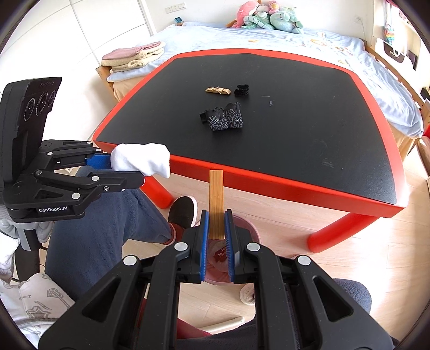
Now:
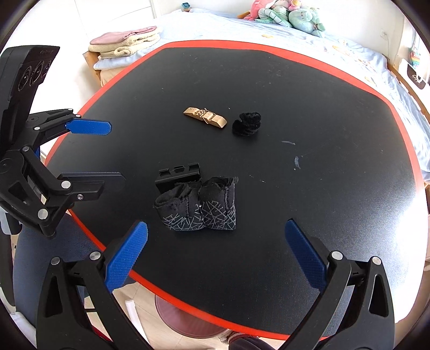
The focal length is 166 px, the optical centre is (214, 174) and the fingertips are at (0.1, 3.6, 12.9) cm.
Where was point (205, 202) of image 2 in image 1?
[227, 111]
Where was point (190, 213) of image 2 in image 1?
[220, 116]
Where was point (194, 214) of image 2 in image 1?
[223, 117]
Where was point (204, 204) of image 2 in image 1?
[226, 112]
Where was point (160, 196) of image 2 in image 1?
[203, 120]
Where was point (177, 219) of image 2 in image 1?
[215, 119]
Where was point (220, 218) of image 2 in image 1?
[235, 117]
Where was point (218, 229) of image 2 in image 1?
[234, 126]
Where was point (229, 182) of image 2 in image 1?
[236, 102]
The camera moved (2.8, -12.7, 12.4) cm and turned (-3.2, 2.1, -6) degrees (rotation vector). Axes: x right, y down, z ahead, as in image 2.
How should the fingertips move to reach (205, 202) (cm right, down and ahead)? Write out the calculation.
Match in image 1: (227, 111)
Lens distortion: too large to triangulate
Depth by eye ≈ 11.2 cm
Right of the camera = (x − centre x) × depth / focal length = (205 − 214) × 11.2 / 166 = -0.6 cm
Down from the camera = (y − centre y) × depth / focal length = (202 − 174) × 11.2 / 166 = 1.9 cm
Offset = (right, down, depth) − fingertips = (-0.6, 1.9, 11.2) − (0.1, 3.6, 12.9) = (-0.7, -1.7, -1.7) cm
Between the fingers? no
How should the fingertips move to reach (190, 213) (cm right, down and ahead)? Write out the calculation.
Match in image 1: (220, 116)
Lens distortion: small
With the camera's turn undone = (220, 116) rotated by (3.2, -2.1, 6) degrees = (221, 106)
Disparity in y = 106 − 213 = -107 px
Pixels from centre = 106 − 174 = -68 px
Depth = (focal length × move down − pixels from centre × move ahead) / disparity = (166 × (-12.7) − (-68) × 12.4) / (-107) = (-2108.2 − (-843.2)) / (-107) = -1265 / (-107) = 11.8 cm
Right of the camera = (x − centre x) × depth / focal length = (190 − 214) × 11.8 / 166 = -1.7 cm
Down from the camera = (y − centre y) × depth / focal length = (213 − 174) × 11.8 / 166 = 2.8 cm
Offset = (right, down, depth) − fingertips = (-1.7, 2.8, 11.8) − (0.1, 3.6, 12.9) = (-1.8, -0.8, -1.1) cm
Between the fingers? maybe
